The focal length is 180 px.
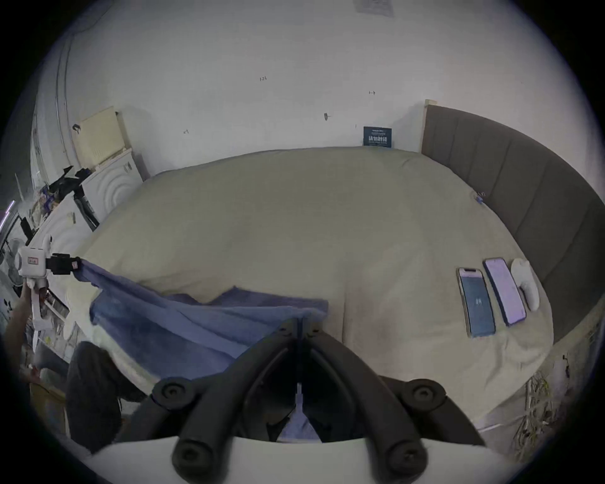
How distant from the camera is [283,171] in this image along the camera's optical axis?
67.2cm

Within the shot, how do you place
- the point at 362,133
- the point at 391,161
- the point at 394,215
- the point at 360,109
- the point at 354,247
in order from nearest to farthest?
the point at 354,247, the point at 394,215, the point at 391,161, the point at 360,109, the point at 362,133

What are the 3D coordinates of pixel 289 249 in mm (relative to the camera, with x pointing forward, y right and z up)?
(356, -26, -14)

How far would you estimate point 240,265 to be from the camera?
338 mm

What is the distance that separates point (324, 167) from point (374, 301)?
0.573 meters

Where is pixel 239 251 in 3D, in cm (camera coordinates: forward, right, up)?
(36.7, -13.5, -1.9)

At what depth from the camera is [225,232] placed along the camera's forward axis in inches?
16.61

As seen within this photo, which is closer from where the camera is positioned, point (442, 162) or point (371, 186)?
point (371, 186)

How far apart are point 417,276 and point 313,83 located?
3.415 feet

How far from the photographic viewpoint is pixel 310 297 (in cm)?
27.7

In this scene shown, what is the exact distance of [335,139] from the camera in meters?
0.938

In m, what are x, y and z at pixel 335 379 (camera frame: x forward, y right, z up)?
(0.055, 0.013, -0.052)

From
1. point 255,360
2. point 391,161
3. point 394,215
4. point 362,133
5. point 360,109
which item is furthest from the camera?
point 362,133

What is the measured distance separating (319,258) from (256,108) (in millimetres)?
1011

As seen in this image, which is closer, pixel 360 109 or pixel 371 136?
pixel 360 109

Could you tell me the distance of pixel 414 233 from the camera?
34.5 centimetres

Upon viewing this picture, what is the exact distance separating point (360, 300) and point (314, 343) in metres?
0.209

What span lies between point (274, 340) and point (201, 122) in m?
1.354

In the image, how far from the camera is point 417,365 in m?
0.172

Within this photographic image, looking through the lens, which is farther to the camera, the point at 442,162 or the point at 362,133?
the point at 362,133

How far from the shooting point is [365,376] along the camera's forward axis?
52 millimetres

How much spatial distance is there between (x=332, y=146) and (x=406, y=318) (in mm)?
969

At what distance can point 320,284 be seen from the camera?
11.49 inches
